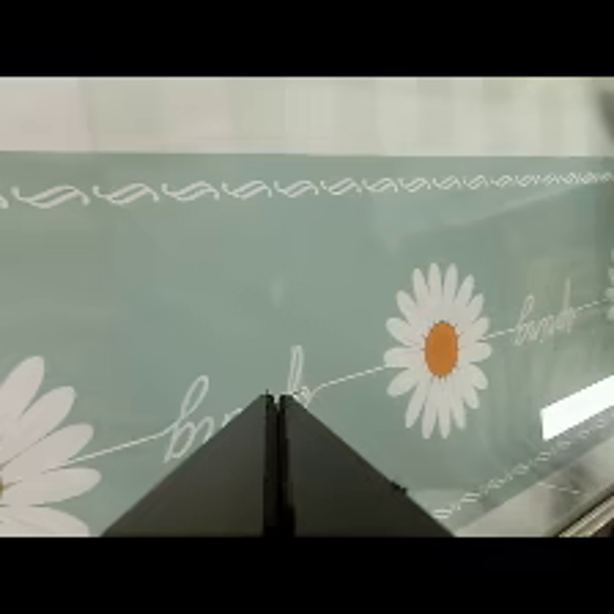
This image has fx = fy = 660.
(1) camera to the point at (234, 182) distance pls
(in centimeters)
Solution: 33.7 cm.
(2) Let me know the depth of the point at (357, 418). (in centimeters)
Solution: 39.8 cm.
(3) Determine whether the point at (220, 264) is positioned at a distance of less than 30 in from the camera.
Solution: Yes.
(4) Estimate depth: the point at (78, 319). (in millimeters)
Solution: 285 mm.
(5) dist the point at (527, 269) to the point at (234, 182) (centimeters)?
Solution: 28.7 cm.
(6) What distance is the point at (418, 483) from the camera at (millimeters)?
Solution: 437 mm.
